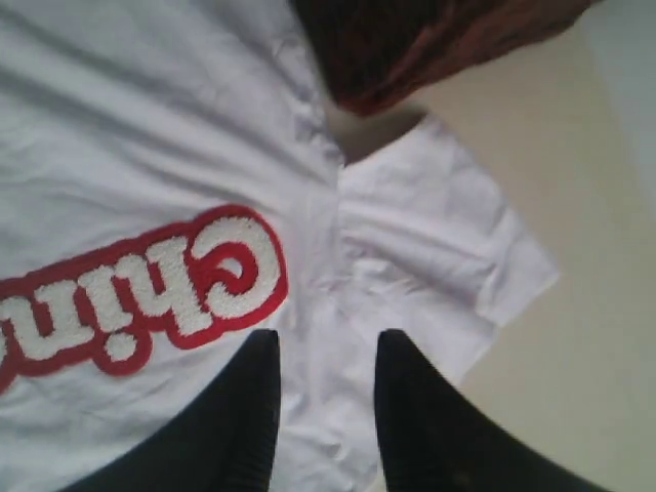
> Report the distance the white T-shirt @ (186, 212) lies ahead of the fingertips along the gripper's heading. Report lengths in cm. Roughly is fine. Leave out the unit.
23
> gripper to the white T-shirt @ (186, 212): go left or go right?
left
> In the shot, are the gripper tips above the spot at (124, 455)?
yes
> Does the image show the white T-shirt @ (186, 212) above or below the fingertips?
above
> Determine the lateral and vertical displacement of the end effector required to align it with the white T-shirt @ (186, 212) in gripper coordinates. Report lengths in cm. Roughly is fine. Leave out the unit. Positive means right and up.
(-10, -4)
